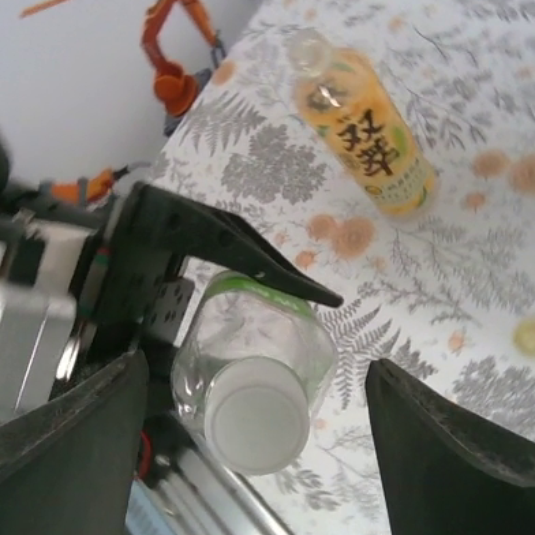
Question: From the camera's view, to catch the bottle at (343,100) before it topples sideways into the white cap at (257,421), put the support on its right or left side?
Answer: left

Question: To guide a person at the camera from the bottle at (343,100) to the white cap at (257,421), do I say go right or left?
Answer: left

Question: If a photographer sorted just the bottle at (343,100) and the white cap at (257,421) into near and far layers, would the white cap at (257,421) go in the foreground or the background?
Answer: the foreground

